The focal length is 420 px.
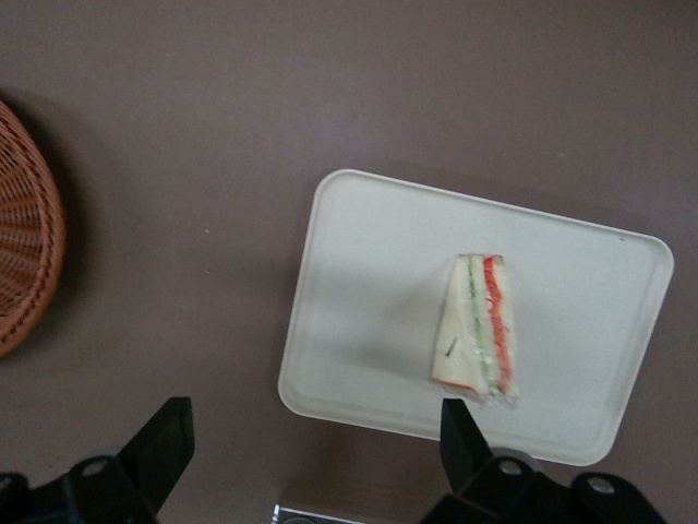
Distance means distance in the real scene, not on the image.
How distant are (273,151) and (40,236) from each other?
0.792ft

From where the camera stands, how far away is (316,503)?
0.486 meters

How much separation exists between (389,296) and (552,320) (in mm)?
177

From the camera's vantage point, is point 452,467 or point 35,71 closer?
point 452,467

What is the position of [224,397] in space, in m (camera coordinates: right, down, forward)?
(-0.140, 0.143, 0.463)

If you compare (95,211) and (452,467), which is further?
(95,211)

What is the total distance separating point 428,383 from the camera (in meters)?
0.462

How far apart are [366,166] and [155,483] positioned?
0.351m

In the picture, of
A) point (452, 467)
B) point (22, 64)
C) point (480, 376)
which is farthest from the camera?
point (22, 64)

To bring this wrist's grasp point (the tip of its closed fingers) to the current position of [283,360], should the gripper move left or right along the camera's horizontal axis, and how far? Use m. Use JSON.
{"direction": "left", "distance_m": 0.061}

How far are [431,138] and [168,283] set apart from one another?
307 mm

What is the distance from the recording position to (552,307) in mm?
449

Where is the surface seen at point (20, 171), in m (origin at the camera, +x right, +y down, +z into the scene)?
(-0.319, -0.092, 0.405)

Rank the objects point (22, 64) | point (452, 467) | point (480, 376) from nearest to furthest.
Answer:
point (452, 467) < point (480, 376) < point (22, 64)

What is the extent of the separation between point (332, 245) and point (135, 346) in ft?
0.779

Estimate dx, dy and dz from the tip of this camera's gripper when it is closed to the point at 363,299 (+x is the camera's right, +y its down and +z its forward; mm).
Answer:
(24, -19, 281)

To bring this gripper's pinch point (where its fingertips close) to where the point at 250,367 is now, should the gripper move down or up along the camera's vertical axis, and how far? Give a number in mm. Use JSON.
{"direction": "down", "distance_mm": 55}

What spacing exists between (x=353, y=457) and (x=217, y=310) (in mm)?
225

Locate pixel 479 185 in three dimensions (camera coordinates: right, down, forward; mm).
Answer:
(129, -84, 428)

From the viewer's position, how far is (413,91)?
1.351 ft

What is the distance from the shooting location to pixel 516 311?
0.450m

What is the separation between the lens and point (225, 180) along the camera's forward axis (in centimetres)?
42.4

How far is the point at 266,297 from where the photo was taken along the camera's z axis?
44.5 cm

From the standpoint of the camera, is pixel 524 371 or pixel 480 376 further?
pixel 524 371

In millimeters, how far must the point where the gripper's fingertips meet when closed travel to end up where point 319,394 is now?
311

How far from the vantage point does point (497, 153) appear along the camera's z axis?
423 millimetres

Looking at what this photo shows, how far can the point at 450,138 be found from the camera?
420mm
